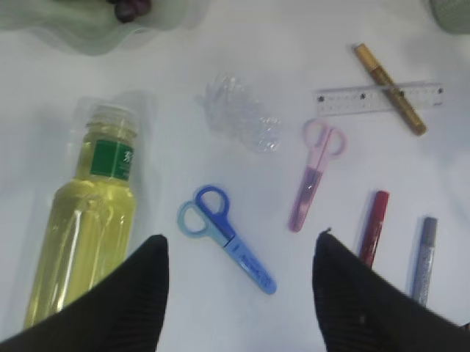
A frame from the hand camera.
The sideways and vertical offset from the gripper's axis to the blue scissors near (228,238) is 0.011 metres to the left and 0.116 metres down.
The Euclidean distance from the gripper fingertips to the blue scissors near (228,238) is 0.226 metres.
